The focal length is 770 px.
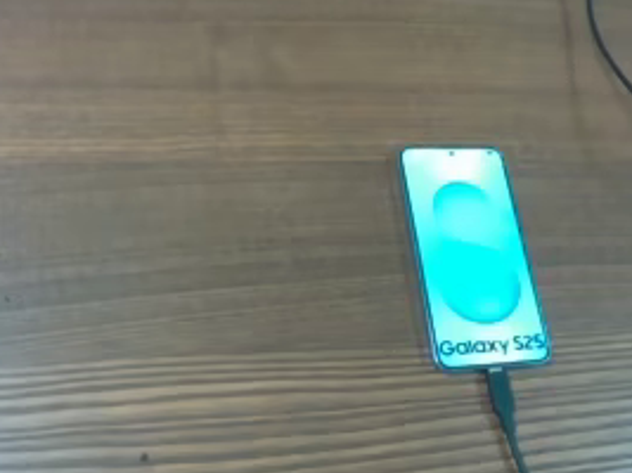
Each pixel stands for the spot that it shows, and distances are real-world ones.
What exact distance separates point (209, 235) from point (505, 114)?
218 millimetres

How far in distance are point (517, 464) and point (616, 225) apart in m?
0.181

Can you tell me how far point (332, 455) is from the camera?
0.386m

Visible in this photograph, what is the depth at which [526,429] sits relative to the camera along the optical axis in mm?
409

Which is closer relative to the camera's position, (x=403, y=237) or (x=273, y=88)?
(x=403, y=237)

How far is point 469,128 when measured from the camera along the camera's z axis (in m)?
0.502

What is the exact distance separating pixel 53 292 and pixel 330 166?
0.560 feet

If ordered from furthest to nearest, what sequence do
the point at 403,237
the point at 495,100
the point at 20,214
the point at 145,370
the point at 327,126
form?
the point at 495,100
the point at 327,126
the point at 403,237
the point at 20,214
the point at 145,370

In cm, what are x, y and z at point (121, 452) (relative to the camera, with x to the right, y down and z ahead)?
(-9.2, 10.4, 37.2)

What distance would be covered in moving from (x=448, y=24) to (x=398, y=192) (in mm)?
149

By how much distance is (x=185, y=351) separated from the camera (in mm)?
400

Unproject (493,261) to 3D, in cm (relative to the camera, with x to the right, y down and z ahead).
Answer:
(10.6, 1.5, 44.8)

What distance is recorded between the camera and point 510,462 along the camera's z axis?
15.68 inches

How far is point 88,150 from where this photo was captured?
1.469 ft

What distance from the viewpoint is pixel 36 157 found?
0.440 metres

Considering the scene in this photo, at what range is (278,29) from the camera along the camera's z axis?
0.514 m

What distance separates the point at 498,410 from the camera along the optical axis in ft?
1.340

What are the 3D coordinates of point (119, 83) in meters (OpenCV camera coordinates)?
(-0.113, -0.088, 0.472)

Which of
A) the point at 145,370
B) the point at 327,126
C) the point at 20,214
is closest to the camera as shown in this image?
the point at 145,370

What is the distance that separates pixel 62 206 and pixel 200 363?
11.4 cm

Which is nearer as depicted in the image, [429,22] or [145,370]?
[145,370]

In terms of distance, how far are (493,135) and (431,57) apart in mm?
70

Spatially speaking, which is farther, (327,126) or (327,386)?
(327,126)
